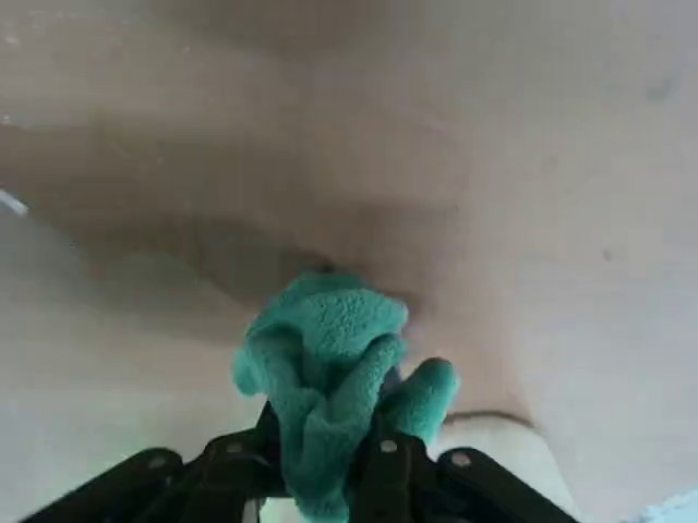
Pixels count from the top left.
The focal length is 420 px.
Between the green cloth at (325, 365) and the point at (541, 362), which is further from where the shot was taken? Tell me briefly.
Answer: I think the point at (541, 362).
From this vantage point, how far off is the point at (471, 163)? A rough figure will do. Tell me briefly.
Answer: Its depth is about 0.18 m.
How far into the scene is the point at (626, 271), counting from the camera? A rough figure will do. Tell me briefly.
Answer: 0.23 m.
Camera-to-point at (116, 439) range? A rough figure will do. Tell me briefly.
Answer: Close to 0.32 m.
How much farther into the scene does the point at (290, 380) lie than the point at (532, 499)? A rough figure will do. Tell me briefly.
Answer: It's 0.04 m farther away.
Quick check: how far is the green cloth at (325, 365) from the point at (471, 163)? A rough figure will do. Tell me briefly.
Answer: About 0.10 m.
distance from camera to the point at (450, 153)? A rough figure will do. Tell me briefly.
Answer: It's 0.17 m away.
